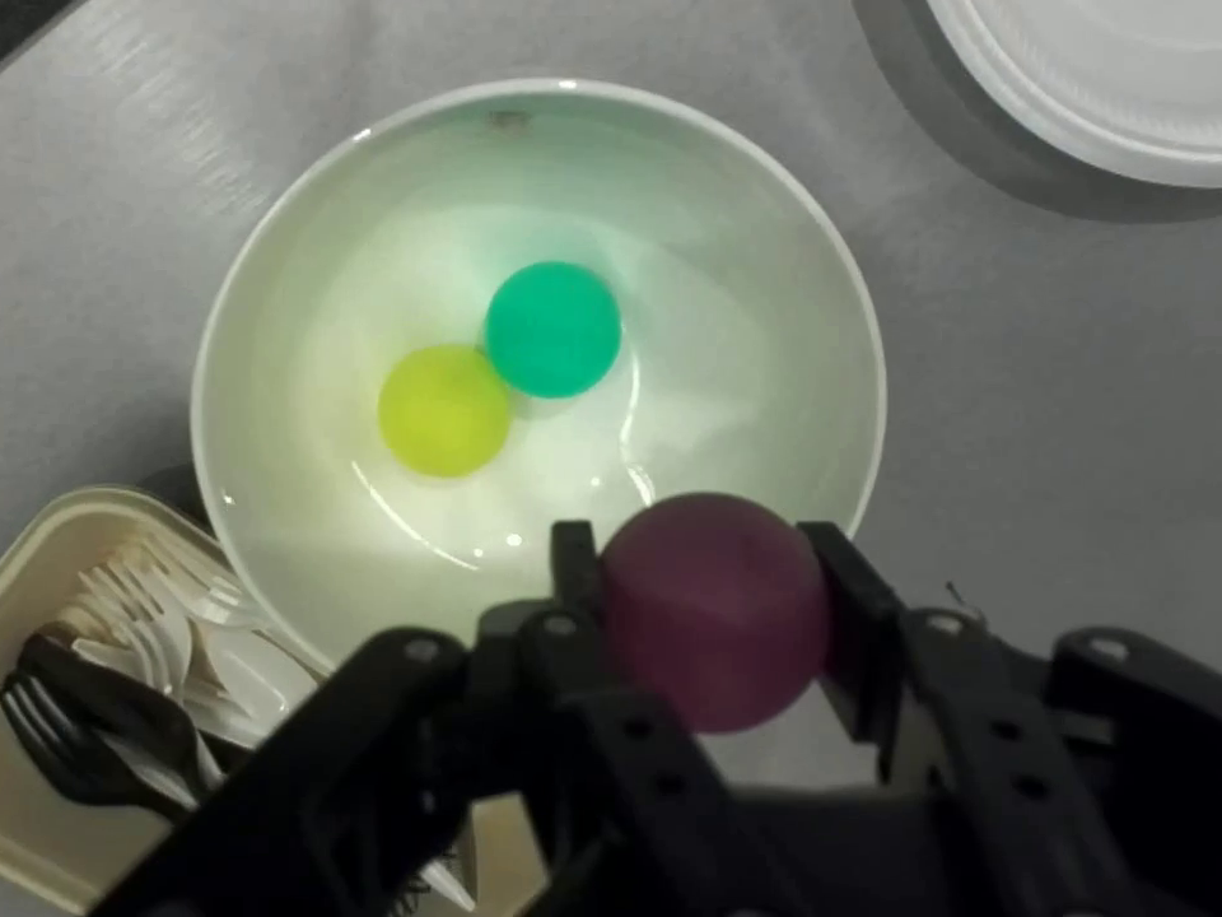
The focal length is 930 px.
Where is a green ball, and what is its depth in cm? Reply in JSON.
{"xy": [554, 331], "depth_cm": 26.2}
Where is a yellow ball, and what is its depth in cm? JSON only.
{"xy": [444, 410], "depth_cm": 27.1}
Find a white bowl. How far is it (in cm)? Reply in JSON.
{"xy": [742, 369], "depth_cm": 27.9}
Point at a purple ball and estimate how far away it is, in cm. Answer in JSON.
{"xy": [713, 623], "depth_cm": 14.0}
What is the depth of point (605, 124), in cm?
21.9
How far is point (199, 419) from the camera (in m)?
0.231
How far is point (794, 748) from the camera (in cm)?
36.9
